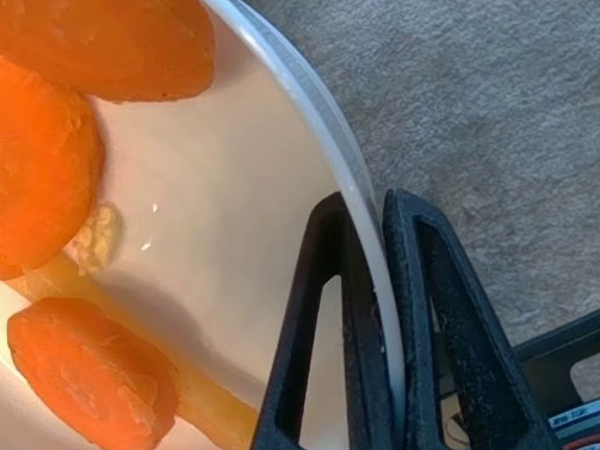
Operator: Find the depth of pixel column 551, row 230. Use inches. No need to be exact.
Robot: 32 in
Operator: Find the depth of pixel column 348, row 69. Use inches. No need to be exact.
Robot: 31 in
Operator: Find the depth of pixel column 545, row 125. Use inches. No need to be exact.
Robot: 31 in
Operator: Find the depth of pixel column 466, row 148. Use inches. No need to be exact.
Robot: 31 in
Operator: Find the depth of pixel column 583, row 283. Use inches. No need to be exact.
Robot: 32 in
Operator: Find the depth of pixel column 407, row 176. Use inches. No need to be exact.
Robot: 31 in
